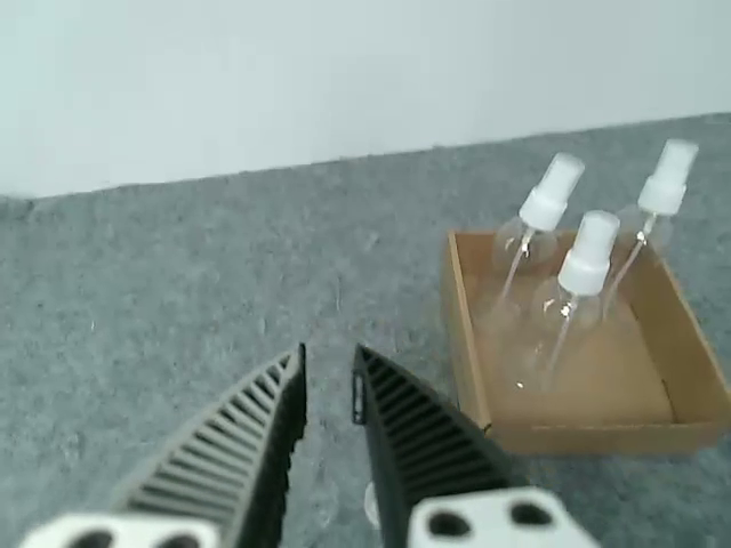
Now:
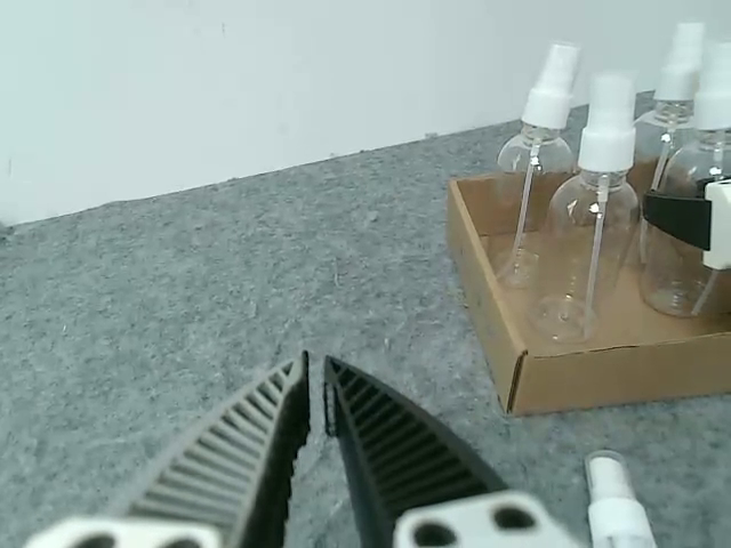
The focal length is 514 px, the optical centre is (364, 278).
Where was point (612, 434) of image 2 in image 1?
[547, 479]
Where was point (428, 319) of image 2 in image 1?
[415, 355]
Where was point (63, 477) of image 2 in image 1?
[103, 474]
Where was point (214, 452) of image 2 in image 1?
on the gripper
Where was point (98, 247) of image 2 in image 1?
[117, 237]
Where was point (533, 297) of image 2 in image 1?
[505, 342]
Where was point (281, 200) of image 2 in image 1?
[290, 205]
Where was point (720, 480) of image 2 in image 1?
[620, 526]
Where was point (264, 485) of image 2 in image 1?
on the gripper
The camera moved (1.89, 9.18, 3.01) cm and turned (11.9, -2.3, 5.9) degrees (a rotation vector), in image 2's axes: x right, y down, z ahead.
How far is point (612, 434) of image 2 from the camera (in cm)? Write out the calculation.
Same point in image 1: (547, 479)
Lens distortion: small
With the camera's turn undone = (547, 479) rotated by (-11.9, 2.3, -5.9) degrees = (621, 595)
Shift in y = 595 − 434 = 161 px
Pixels from centre = 595 − 278 = 317 px
Depth = (focal length × move down − pixels from centre × move ahead) / shift = (514 × 9.18 − 317 × 3.01) / 161 = (4718.52 − 954.17) / 161 = 3764.35 / 161 = 23.4 cm
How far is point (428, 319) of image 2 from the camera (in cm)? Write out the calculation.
Same point in image 1: (415, 355)
Lens distortion: small
With the camera's turn undone = (415, 355) rotated by (-11.9, 2.3, -5.9) degrees = (453, 463)
Shift in y = 463 − 319 = 144 px
Pixels from centre = 463 − 278 = 185 px
Depth = (focal length × move down − pixels from centre × move ahead) / shift = (514 × 9.18 − 185 × 3.01) / 144 = (4718.52 − 556.85) / 144 = 4161.67 / 144 = 28.9 cm
